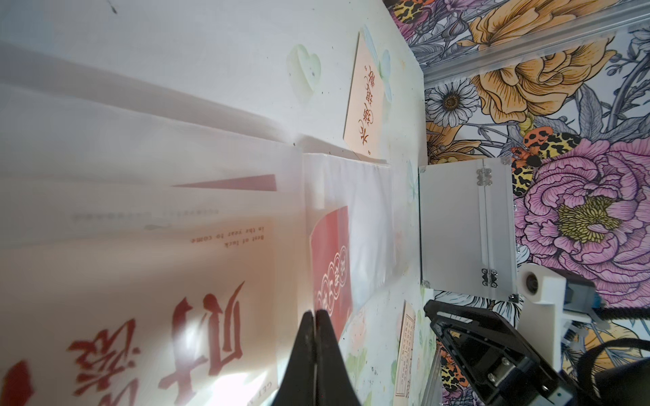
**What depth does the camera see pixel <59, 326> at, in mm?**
Close to 65 mm.

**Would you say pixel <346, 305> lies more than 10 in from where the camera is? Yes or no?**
No.

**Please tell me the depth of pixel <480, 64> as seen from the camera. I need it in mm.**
The depth is 560 mm.

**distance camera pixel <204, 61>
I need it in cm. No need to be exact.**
Estimated at 12 cm.

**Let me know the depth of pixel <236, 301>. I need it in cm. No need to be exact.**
Roughly 11 cm from the viewpoint.

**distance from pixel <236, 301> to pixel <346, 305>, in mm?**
Straight line: 128 mm.

